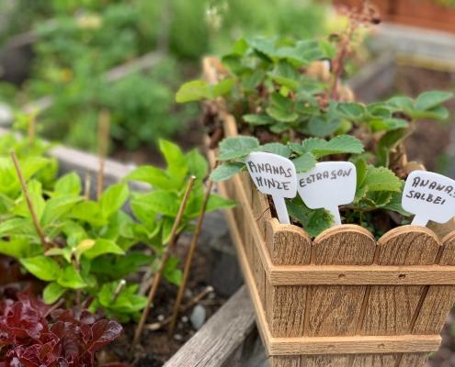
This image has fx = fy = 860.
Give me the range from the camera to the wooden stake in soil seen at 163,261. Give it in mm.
approximately 1009 millimetres
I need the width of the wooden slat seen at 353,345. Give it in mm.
approximately 16 millimetres
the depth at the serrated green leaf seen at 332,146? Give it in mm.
approximately 841 millimetres
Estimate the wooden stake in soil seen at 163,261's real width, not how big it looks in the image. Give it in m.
approximately 0.006 metres
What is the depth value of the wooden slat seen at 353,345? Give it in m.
approximately 0.860 metres
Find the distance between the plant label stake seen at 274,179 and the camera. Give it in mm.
approximately 812 millimetres
